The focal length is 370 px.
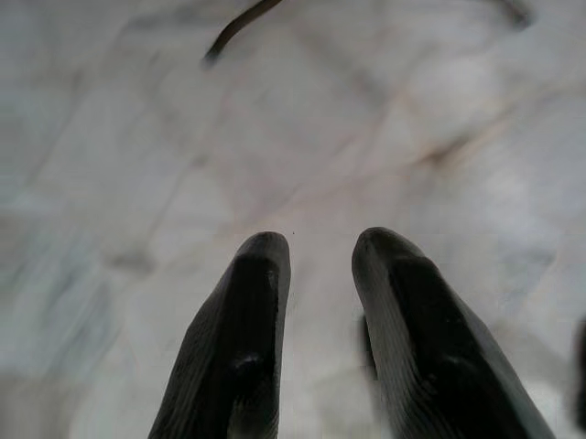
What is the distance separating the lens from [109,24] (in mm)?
906

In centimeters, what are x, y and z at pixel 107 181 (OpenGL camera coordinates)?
(-42.2, 8.8, -83.4)

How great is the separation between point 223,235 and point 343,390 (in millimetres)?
380

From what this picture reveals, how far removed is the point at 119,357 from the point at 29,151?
0.527m

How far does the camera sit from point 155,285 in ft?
2.584

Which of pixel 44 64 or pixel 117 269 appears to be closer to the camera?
pixel 117 269

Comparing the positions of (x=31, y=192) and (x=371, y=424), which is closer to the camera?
(x=371, y=424)

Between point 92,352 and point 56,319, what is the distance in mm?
110

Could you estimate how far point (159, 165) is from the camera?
824mm

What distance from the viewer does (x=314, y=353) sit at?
2.251 feet

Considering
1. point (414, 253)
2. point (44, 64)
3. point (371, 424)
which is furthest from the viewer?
point (44, 64)

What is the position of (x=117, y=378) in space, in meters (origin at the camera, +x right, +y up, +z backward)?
(-0.374, -0.329, -0.781)

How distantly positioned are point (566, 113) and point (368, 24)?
46.1 cm

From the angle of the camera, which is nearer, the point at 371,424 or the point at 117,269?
the point at 371,424

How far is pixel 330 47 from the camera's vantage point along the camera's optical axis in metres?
0.832

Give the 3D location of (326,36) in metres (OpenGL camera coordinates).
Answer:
(0.067, 0.415, -0.838)

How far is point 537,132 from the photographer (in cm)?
77.5

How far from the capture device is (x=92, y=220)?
82.6cm

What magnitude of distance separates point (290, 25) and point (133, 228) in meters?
0.576

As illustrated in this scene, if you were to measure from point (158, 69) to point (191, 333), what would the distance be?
0.923 metres

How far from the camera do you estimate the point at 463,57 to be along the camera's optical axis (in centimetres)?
80.4

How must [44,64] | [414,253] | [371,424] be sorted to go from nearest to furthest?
[414,253]
[371,424]
[44,64]

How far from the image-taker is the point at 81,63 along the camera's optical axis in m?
0.897
